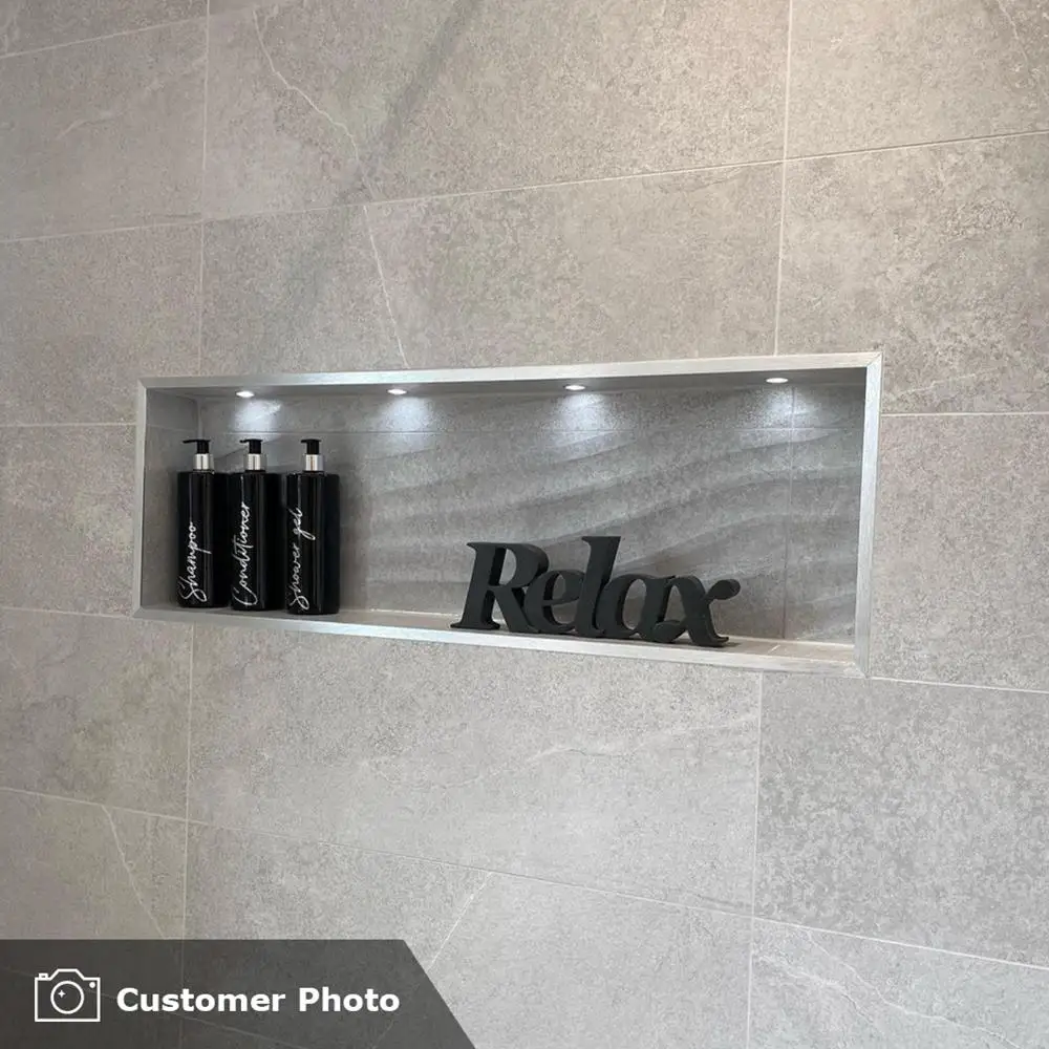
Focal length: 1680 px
- Teleop here, how wide is the black pump bottle at pixel 254,534 so I can set the jaws?
- I'd put it at 7 centimetres.
- Which spans more at its longest, the niche silver frame or the large format wall tile at pixel 485,758?
- The niche silver frame, I'd say.
- How long is the freestanding word ornament physically?
- It comes to about 35 centimetres.
- size check: the black pump bottle at pixel 254,534 or the recessed wall niche at pixel 560,486, which wins?
- The recessed wall niche is the bigger object.
